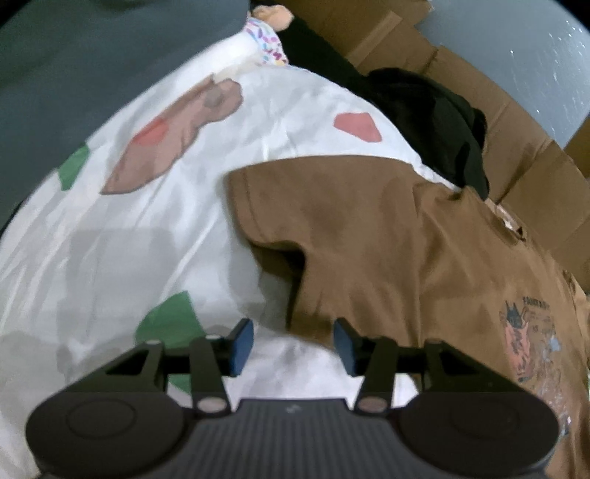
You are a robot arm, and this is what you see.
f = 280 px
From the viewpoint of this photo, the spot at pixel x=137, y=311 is 16.6 cm away.
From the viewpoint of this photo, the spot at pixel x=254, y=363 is 16.8 cm away.
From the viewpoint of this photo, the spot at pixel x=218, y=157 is 22.9 cm away.
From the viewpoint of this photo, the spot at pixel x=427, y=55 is 37.4 cm away.
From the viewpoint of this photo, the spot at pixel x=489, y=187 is 44.2 cm away.
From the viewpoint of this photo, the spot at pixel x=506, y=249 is 34.0 cm away.
